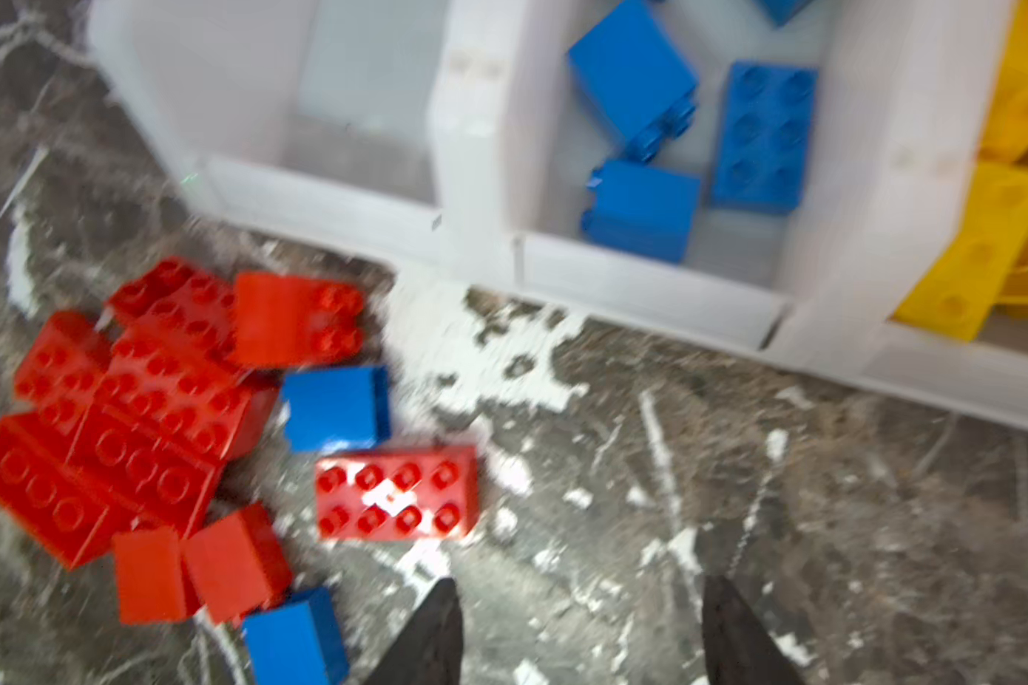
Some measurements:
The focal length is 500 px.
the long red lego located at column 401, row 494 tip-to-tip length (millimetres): 67
